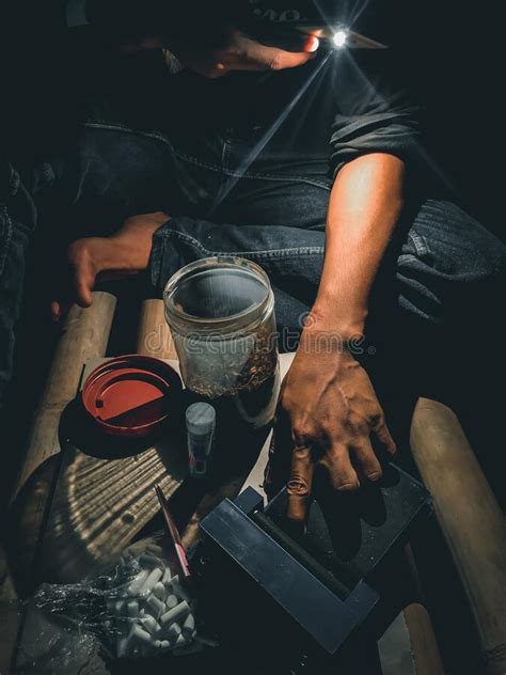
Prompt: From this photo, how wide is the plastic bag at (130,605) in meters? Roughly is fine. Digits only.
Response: 0.13

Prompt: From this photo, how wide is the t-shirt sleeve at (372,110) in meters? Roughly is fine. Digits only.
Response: 0.13

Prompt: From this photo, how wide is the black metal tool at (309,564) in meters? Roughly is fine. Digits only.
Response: 0.18

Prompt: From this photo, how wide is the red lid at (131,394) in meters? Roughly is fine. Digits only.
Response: 0.10

